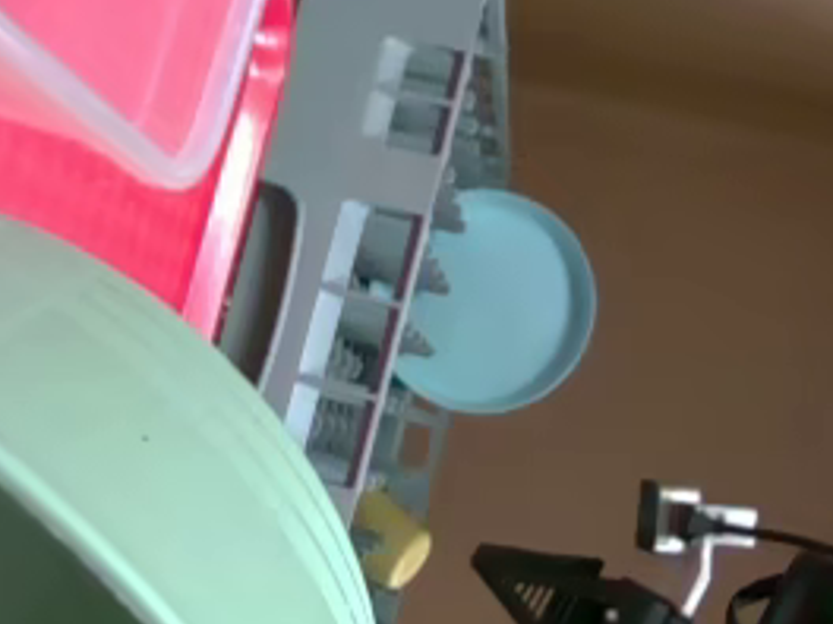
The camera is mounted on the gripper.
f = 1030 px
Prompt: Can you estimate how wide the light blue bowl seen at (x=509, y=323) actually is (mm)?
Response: The light blue bowl seen at (x=509, y=323): about 118mm.

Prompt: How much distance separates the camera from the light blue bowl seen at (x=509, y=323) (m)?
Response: About 0.839m from the camera.

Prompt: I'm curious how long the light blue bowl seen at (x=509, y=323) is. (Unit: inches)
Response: 6.9in, roughly.

